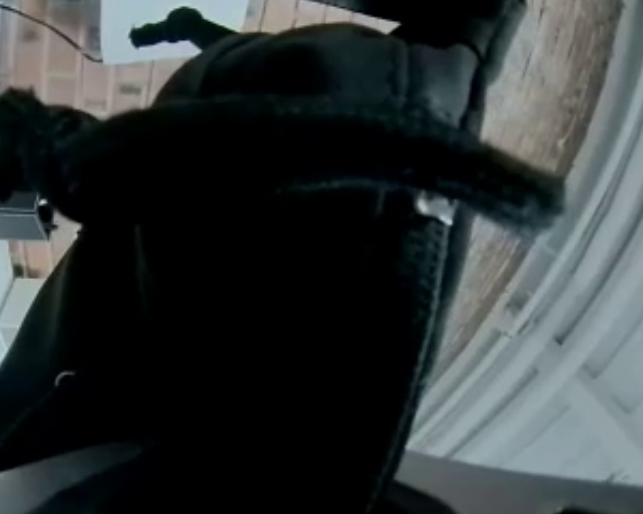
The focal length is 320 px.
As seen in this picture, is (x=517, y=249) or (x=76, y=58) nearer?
(x=76, y=58)

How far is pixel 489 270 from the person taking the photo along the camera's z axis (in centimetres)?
128.7

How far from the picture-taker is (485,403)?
4.899 ft

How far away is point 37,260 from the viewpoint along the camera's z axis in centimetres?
50.7

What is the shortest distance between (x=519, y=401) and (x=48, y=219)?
182.0 centimetres

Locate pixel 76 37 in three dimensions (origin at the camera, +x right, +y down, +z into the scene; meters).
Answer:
(-0.374, -0.376, 0.373)

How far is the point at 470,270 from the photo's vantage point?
3.997 ft

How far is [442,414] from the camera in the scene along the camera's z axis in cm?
165.6

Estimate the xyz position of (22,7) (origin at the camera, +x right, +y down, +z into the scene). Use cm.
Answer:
(-44.0, -42.2, 30.0)

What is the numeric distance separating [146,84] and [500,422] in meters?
1.853

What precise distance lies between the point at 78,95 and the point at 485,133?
39.19 inches

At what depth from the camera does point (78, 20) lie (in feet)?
1.186

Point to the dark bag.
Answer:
[271,303]

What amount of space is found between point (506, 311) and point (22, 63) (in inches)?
72.82

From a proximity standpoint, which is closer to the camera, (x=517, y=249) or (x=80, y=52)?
(x=80, y=52)

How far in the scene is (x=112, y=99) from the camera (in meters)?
0.454

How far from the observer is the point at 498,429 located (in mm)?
1432
